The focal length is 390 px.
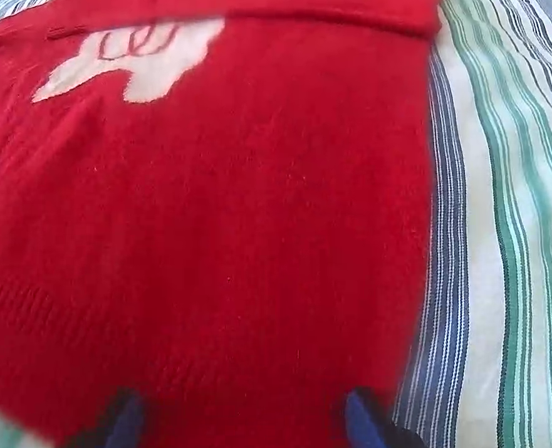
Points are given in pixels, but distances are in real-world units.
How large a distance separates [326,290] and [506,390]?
70mm

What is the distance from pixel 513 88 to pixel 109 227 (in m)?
0.240

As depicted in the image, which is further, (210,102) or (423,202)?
(210,102)

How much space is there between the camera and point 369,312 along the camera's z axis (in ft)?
0.385

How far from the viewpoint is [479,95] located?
0.627ft

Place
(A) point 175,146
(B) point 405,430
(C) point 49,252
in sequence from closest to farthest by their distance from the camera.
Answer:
(B) point 405,430
(C) point 49,252
(A) point 175,146

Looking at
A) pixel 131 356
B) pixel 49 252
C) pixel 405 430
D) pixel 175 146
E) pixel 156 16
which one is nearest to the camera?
pixel 405 430

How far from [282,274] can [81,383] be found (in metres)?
0.074

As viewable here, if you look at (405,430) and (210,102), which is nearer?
(405,430)

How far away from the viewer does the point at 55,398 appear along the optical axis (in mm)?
98

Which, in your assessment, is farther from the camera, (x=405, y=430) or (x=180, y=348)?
(x=180, y=348)

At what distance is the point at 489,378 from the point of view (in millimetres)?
103

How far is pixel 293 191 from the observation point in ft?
0.473

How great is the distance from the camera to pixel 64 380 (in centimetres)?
10.2

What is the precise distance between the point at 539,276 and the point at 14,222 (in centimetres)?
21.9

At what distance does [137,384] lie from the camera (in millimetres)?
103

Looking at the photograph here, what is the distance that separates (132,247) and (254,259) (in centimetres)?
4.4

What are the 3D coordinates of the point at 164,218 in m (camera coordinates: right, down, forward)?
(-0.041, -0.003, 0.139)

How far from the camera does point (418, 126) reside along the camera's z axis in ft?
0.552

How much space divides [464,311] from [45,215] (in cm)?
16.6

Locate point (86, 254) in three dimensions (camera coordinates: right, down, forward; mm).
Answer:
(-70, 9, 130)

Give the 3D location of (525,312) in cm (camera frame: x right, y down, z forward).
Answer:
(9.1, 2.7, 11.6)

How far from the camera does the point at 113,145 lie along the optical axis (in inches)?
6.55
